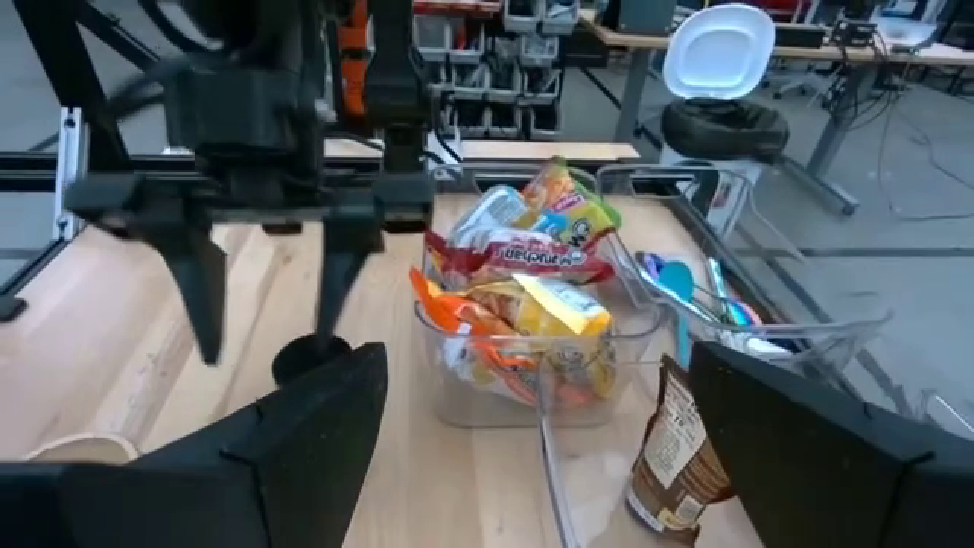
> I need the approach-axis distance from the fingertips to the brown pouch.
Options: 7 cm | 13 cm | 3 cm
13 cm
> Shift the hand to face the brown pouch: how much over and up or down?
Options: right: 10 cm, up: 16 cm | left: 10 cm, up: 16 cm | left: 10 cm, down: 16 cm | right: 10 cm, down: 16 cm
right: 10 cm, down: 16 cm
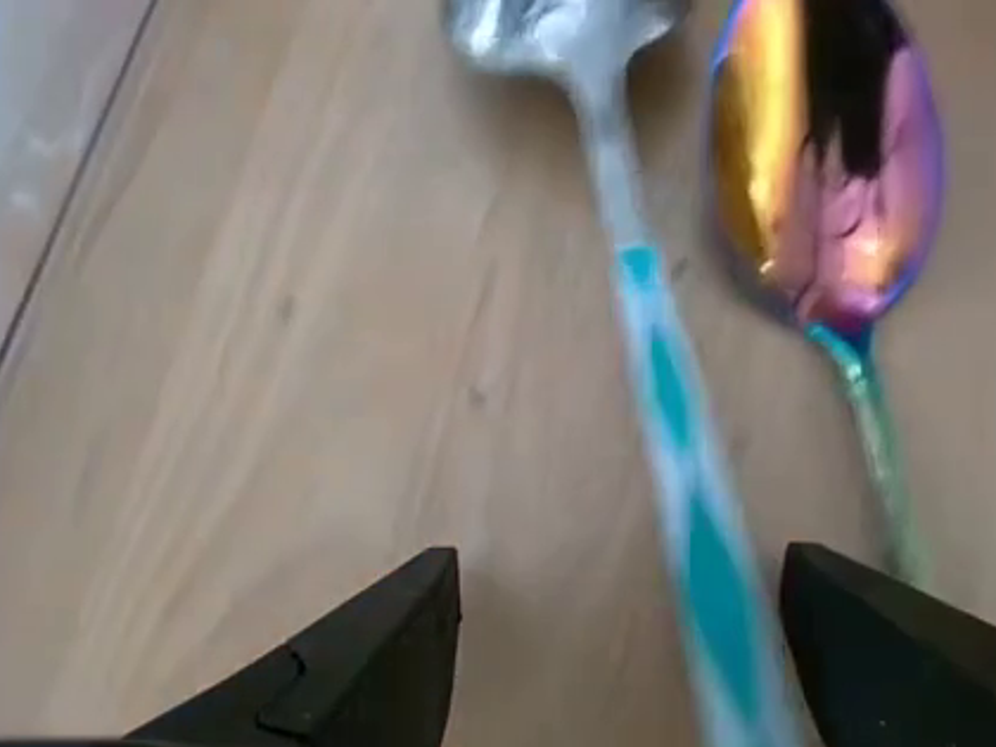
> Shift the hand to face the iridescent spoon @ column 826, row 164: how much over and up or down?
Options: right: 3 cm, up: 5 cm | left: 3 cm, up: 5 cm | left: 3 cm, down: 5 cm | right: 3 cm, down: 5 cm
right: 3 cm, up: 5 cm
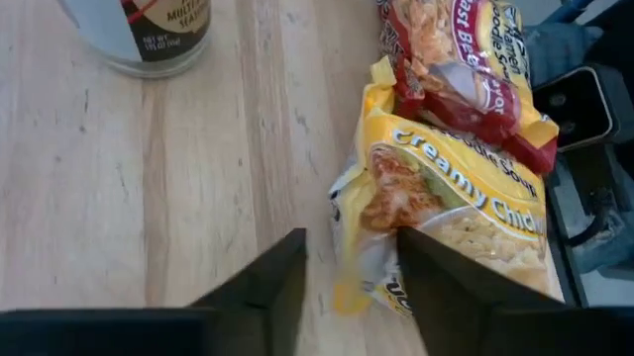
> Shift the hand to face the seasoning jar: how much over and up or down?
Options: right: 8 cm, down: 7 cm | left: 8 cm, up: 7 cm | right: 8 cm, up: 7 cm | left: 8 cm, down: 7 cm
left: 8 cm, up: 7 cm
